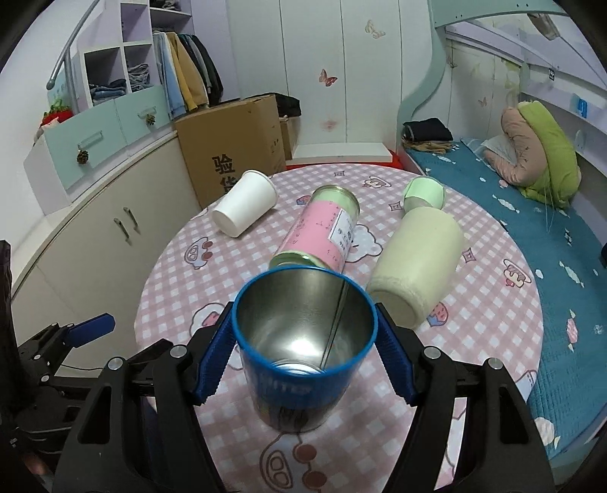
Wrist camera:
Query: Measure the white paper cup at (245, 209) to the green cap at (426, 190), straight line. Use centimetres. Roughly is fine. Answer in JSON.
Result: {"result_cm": 25}
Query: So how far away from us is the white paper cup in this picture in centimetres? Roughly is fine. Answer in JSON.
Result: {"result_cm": 31}
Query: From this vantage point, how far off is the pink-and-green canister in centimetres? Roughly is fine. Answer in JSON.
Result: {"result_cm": 22}
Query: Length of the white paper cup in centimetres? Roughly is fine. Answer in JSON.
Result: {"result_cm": 10}
